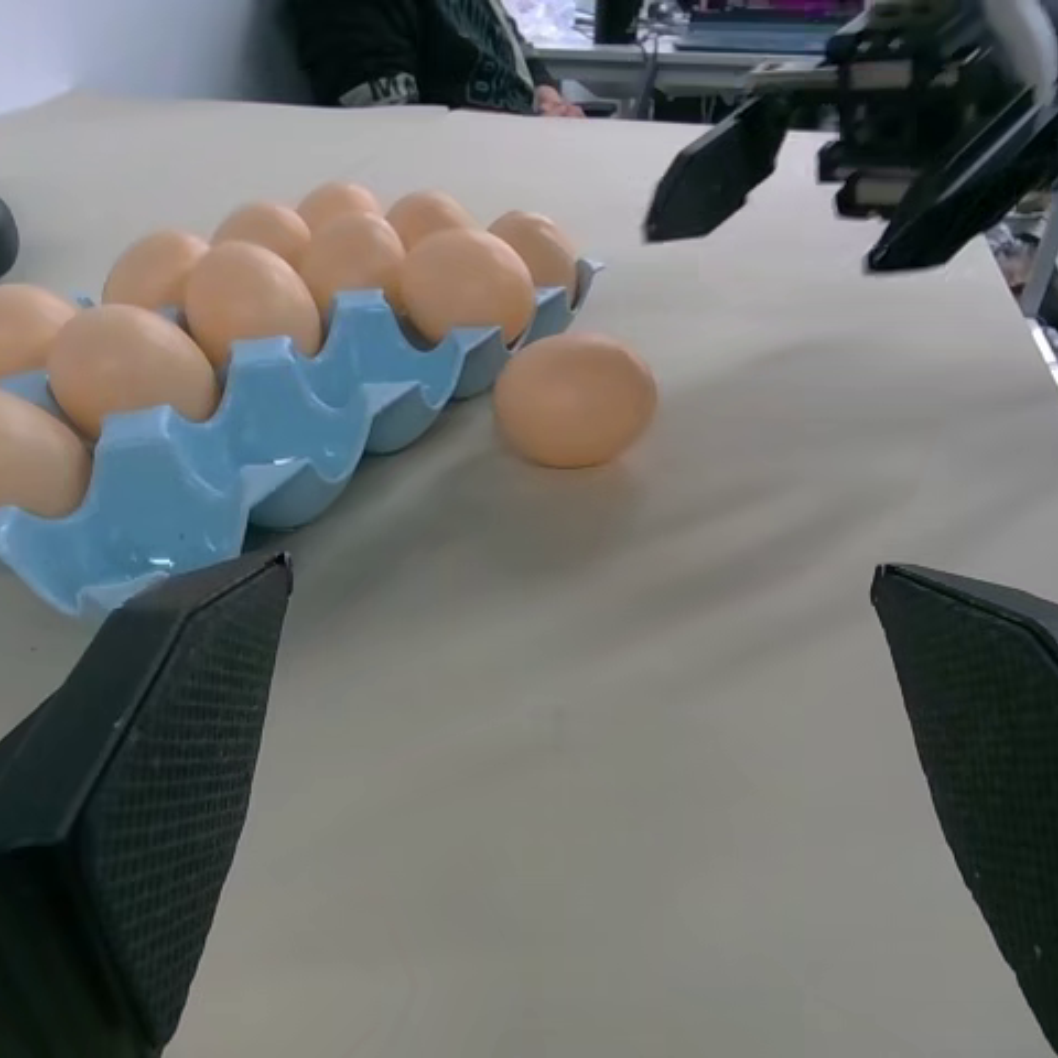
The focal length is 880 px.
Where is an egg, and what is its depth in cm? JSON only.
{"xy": [574, 397], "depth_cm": 26.2}
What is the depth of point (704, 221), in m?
0.292
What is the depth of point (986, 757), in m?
0.079
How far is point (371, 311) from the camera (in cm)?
26.5
